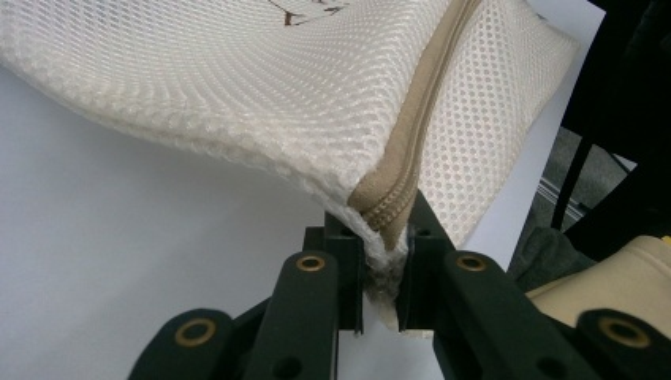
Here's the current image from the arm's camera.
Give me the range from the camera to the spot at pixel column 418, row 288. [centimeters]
7.6

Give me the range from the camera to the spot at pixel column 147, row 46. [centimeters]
13.5

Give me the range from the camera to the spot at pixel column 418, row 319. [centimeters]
7.8

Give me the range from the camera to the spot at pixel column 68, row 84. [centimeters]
9.8

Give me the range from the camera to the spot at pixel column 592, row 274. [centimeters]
22.1

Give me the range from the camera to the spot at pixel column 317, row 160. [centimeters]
8.0

